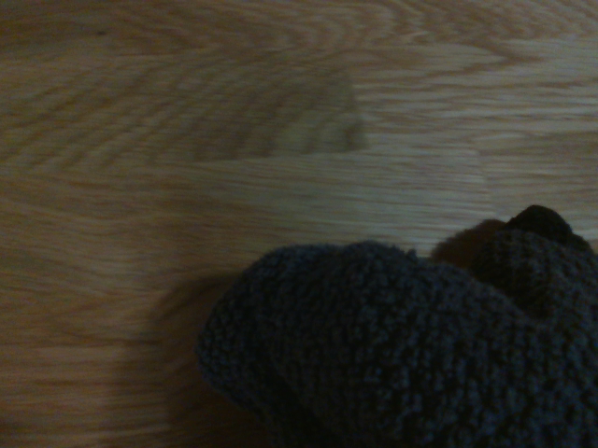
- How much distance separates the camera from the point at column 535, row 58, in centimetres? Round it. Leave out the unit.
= 26
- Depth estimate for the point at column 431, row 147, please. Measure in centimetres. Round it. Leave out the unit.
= 24
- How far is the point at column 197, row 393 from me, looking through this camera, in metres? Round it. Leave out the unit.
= 0.20
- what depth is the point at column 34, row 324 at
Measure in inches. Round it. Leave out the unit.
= 8
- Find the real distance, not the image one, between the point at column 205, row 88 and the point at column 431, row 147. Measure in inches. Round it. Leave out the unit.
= 4
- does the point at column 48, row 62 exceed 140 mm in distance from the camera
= yes
